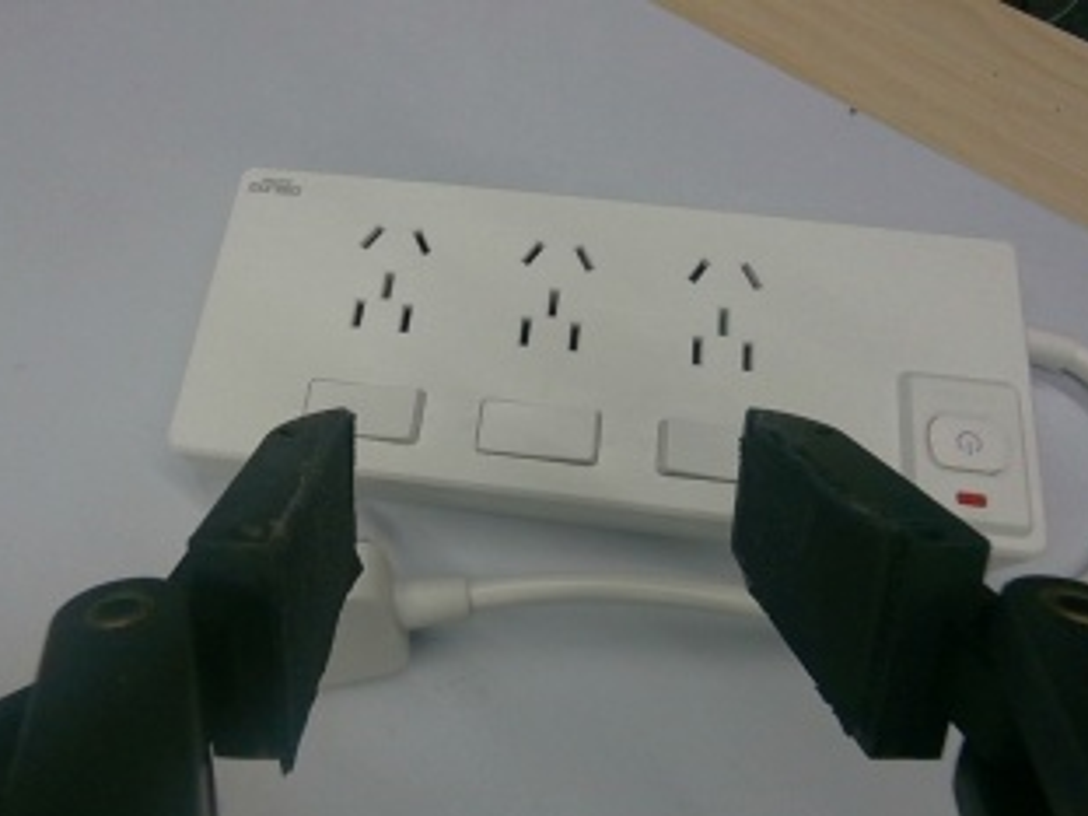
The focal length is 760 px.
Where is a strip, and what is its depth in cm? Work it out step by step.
Position in the image: (613, 330)
Endpoints: (201, 321), (1030, 405)
Size in the image = √((1030 − 201)² + (405 − 321)²) = 833 px
Actual size ≈ 20.9 cm
Distance from the camera = focal length × actual size / size in the image = 760 × 20.9 / 833 = 19.1 cm
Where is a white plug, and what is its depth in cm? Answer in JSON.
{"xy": [369, 607], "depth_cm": 16.5}
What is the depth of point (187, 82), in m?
0.260
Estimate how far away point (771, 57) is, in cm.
27.8
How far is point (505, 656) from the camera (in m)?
0.192
